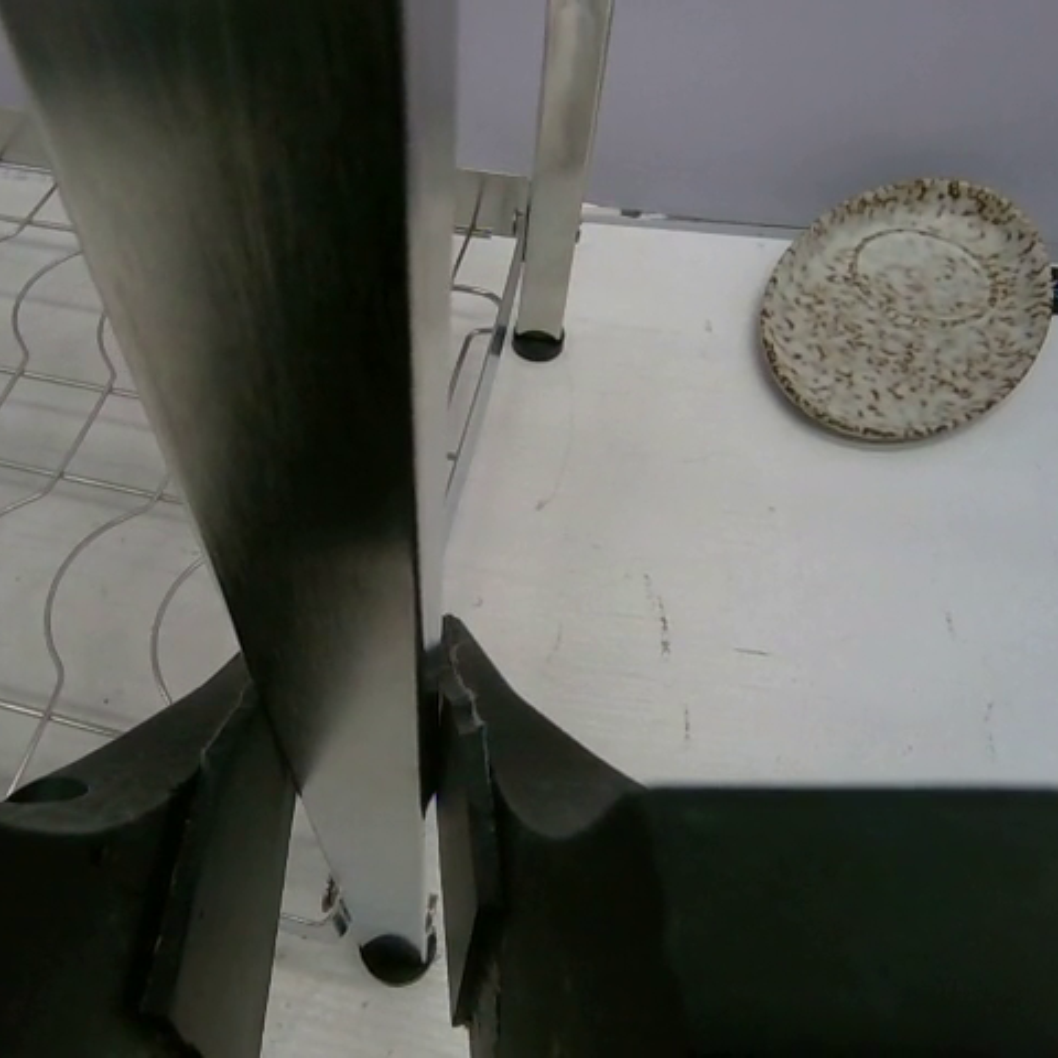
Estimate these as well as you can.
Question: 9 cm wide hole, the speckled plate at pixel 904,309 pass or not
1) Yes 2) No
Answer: 2

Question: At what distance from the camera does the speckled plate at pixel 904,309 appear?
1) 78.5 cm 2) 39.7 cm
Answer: 2

